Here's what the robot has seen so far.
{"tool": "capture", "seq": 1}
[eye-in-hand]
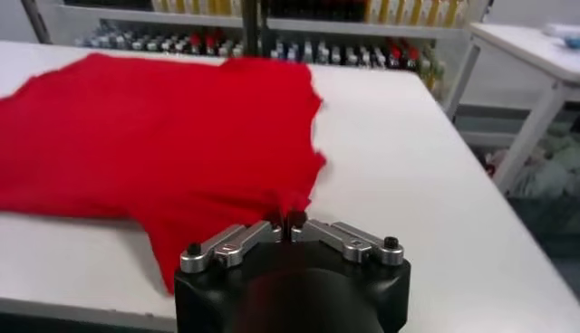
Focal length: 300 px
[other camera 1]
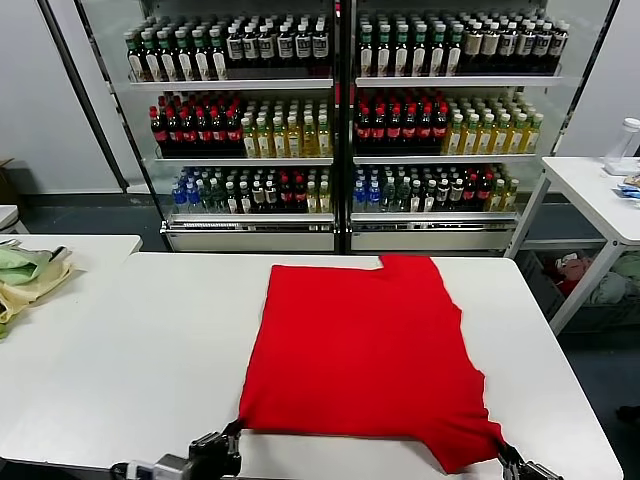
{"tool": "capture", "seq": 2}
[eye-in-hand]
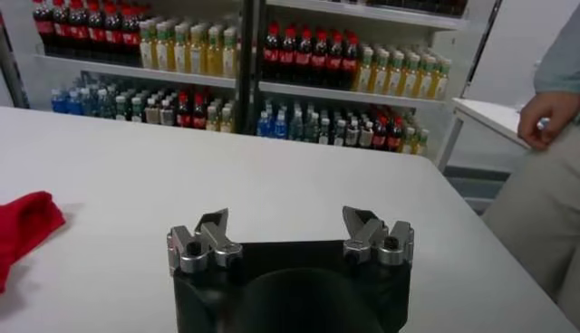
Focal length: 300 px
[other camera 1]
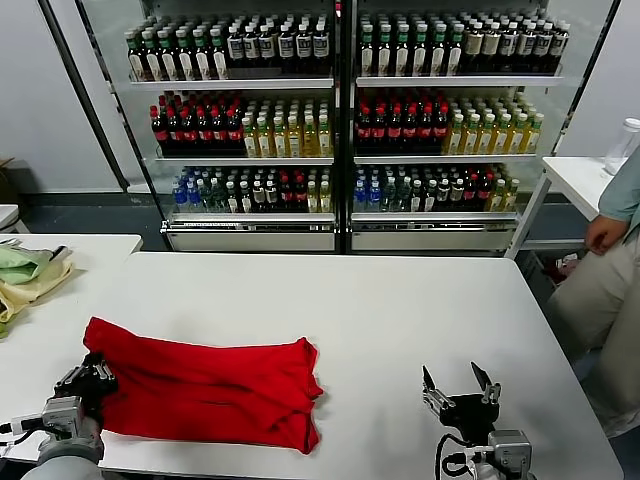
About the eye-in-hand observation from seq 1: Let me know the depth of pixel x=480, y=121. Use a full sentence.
Pixel x=480, y=121 appears at a camera distance of 2126 millimeters.
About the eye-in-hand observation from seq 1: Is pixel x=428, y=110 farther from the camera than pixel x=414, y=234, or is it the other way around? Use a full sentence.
Between pixel x=428, y=110 and pixel x=414, y=234, the one lying at greater depth is pixel x=428, y=110.
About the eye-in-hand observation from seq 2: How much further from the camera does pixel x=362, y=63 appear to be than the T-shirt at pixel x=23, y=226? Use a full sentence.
How much farther pixel x=362, y=63 is than the T-shirt at pixel x=23, y=226 from the camera: 993 millimeters.
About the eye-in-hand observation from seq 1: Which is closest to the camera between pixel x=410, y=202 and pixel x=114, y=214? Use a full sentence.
Weighing pixel x=410, y=202 against pixel x=114, y=214 for camera distance, the nearer is pixel x=114, y=214.
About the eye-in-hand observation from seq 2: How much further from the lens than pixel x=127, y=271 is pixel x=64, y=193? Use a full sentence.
Pixel x=64, y=193 is farther from the camera than pixel x=127, y=271 by 95 millimeters.
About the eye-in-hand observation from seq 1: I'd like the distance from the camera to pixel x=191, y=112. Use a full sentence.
The scene depth at pixel x=191, y=112 is 496 millimeters.
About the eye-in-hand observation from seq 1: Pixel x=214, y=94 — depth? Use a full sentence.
From the lens, pixel x=214, y=94 is about 548 millimeters away.
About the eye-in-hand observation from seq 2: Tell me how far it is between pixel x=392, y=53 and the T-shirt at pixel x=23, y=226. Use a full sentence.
The distance of pixel x=392, y=53 from the T-shirt at pixel x=23, y=226 is about 1372 millimeters.
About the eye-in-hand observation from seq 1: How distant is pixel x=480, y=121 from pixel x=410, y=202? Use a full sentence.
From pixel x=410, y=202 to pixel x=480, y=121 it is 2169 millimeters.
